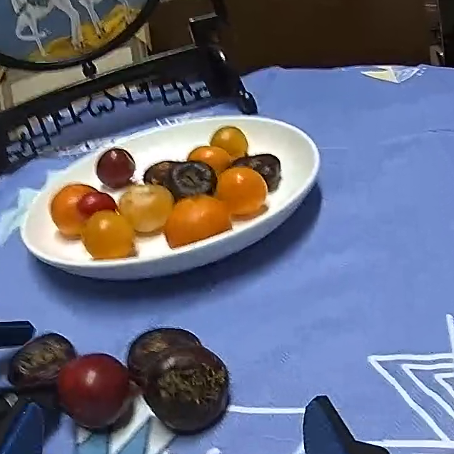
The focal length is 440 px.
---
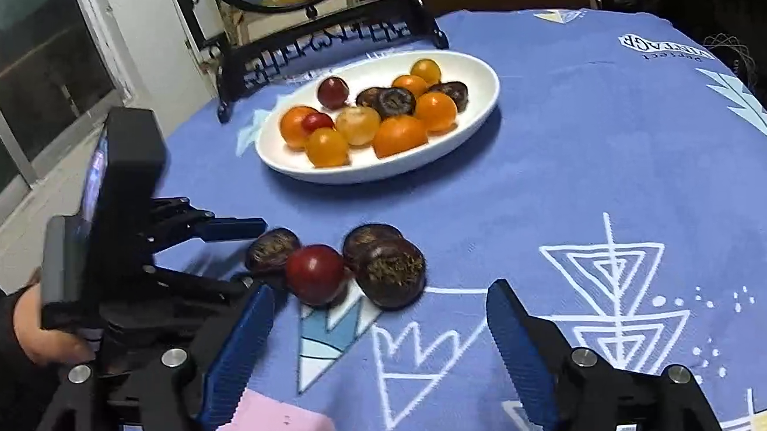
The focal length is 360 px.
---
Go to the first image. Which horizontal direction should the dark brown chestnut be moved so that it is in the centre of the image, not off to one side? right
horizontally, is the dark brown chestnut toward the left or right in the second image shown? left
